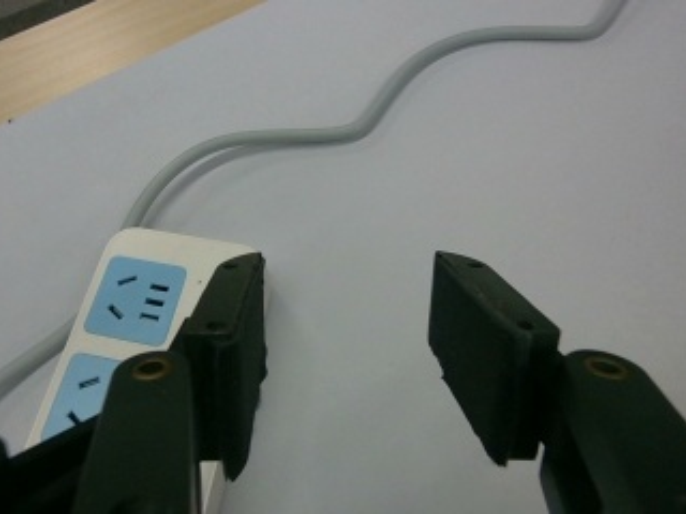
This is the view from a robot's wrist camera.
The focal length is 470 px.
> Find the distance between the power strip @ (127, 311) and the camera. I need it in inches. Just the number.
7.1
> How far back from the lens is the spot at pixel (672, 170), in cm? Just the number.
26.1
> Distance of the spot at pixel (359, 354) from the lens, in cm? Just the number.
20.8
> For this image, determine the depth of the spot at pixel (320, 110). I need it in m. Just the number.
0.267
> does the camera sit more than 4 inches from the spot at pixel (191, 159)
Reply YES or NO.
YES
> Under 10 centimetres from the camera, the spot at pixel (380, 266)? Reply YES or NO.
NO
